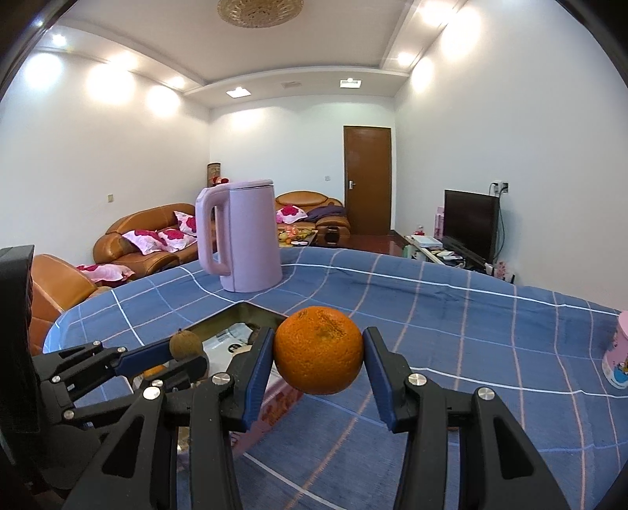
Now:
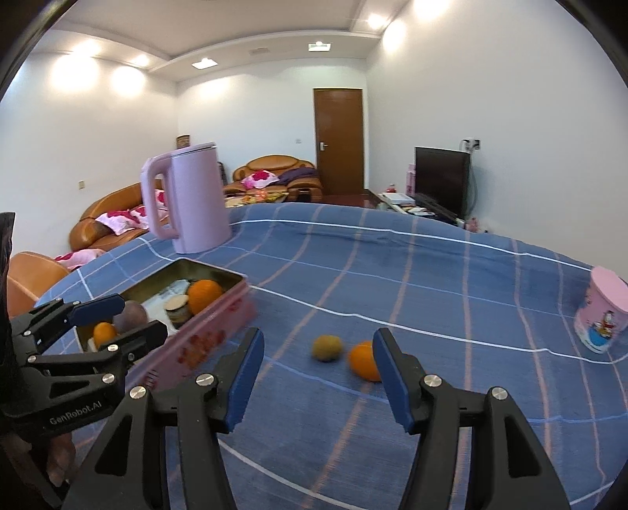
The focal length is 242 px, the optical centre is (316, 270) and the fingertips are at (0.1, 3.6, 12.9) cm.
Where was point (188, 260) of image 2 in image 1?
[249, 303]
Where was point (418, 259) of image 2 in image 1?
[471, 312]
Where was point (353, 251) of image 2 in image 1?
[413, 304]
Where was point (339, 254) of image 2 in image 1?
[398, 306]
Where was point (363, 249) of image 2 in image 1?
[421, 302]
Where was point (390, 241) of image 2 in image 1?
[446, 295]
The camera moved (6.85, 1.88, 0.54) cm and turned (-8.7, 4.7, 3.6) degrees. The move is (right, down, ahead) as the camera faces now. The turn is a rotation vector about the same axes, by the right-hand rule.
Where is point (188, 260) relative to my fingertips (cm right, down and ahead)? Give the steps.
Match in image 1: (249, 303)
Lens distortion: too large to triangulate
Depth by eye ≈ 31.0 cm
Right of the camera ≈ -18.3 cm
Down from the camera ≈ -1.4 cm
Offset = (right, down, depth) - fingertips = (-18.3, -1.4, 31.0) - (0.1, 3.6, 12.9) = (-18.4, -5.0, 18.1) cm
If I closed now, would that point be between the fingertips? no
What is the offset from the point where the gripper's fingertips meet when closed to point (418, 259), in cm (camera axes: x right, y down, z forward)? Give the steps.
Match in image 1: (471, 312)
Lens distortion: too large to triangulate
Depth by eye ≈ 33.5 cm
Right of the camera ≈ 15.0 cm
Down from the camera ≈ -1.6 cm
Offset = (right, down, depth) - fingertips = (15.0, -1.6, 33.5) - (0.1, 3.6, 12.9) = (14.9, -5.2, 20.6) cm
If I closed now, would that point be between the fingertips? no
